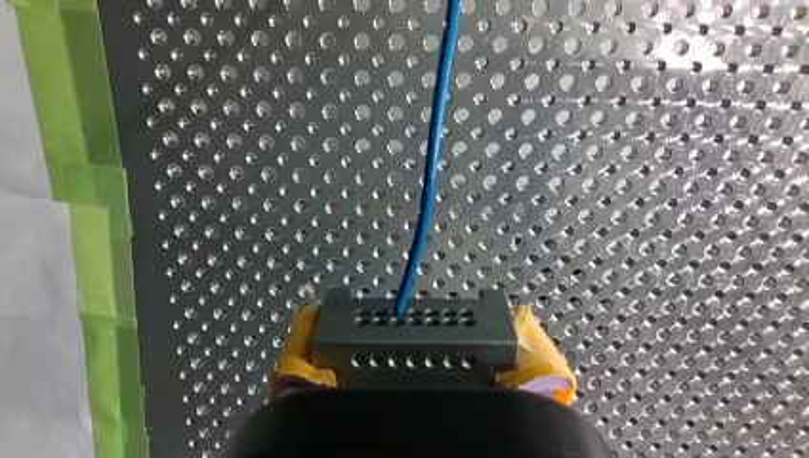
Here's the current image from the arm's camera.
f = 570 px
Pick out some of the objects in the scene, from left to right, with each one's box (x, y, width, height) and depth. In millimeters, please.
1. white paper sheet: [0, 195, 93, 263]; 439 mm
2. white paper sheet: [0, 0, 52, 198]; 371 mm
3. green tape: [15, 0, 134, 458]; 342 mm

